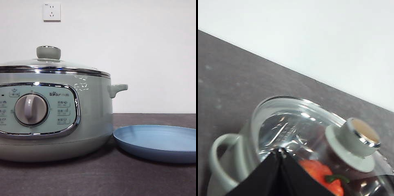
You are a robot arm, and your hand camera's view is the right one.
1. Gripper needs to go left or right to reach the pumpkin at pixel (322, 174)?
right
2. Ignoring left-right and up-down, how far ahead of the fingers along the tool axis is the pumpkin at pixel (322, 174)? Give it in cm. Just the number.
17.0
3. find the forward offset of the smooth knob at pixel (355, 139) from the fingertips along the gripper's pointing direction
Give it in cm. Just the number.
12.5
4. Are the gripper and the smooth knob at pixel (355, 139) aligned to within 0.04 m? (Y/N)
N
